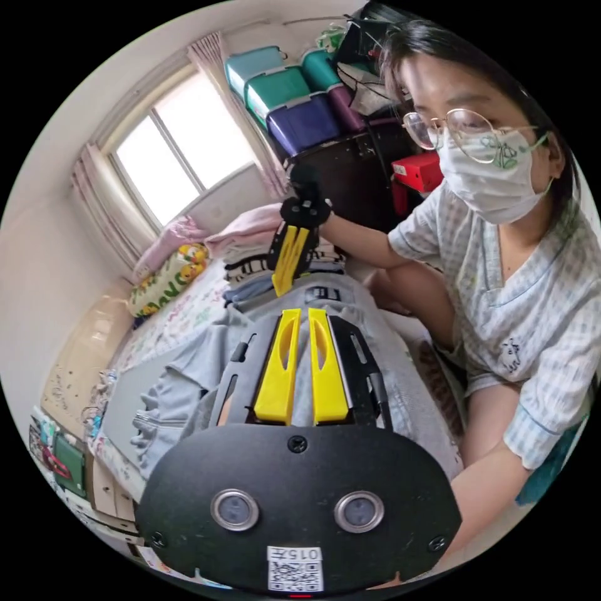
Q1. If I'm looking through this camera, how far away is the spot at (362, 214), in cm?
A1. About 182 centimetres.

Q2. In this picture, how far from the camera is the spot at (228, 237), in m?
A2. It's 0.79 metres away.

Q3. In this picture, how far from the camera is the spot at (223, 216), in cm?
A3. About 244 centimetres from the camera.

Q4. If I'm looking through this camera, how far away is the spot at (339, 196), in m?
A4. 1.70 metres or so.

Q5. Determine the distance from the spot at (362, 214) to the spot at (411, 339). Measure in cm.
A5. About 148 centimetres.

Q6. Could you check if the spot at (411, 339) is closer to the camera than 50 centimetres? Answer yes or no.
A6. No.

